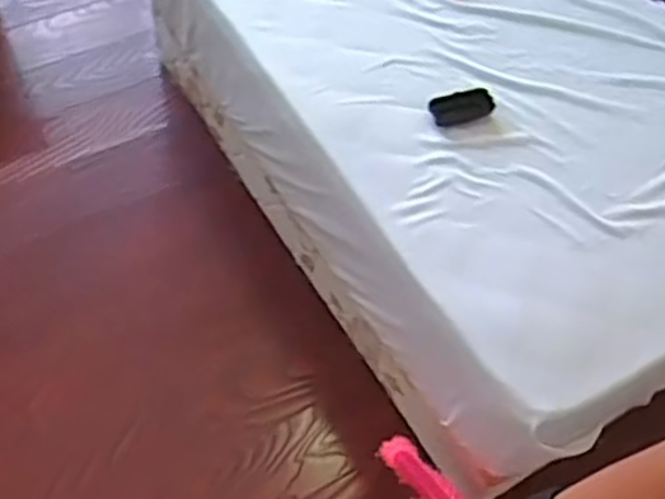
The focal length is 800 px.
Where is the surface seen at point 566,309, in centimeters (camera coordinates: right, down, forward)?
(35.0, 9.0, 118.8)

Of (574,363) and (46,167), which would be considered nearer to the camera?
(574,363)

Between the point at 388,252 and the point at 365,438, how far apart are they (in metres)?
0.464

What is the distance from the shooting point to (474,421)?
1.204 metres

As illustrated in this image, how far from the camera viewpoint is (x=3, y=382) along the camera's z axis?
1476mm

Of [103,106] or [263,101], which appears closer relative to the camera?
[263,101]

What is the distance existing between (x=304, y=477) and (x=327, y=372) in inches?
8.19

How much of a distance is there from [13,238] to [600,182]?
3.910ft

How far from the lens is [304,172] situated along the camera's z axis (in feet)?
4.471

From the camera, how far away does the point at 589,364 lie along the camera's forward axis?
115.5cm

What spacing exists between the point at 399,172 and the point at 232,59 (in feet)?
1.368

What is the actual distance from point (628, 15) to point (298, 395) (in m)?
0.953

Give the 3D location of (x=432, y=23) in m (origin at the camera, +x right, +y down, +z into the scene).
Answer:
(0.182, -0.408, 1.448)

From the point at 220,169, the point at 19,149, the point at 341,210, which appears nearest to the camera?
the point at 341,210

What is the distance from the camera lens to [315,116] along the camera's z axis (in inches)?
51.58

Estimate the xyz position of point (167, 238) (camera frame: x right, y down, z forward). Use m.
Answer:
(-0.344, -0.023, 1.695)

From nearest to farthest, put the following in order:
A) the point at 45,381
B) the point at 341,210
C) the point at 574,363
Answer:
1. the point at 574,363
2. the point at 341,210
3. the point at 45,381

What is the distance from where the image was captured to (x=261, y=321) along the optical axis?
63.41 inches

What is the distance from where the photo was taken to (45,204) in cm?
176.0

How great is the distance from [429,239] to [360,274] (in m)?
0.161

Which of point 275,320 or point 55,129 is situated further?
point 55,129

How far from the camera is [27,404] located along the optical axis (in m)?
1.460

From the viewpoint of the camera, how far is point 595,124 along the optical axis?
1.362m
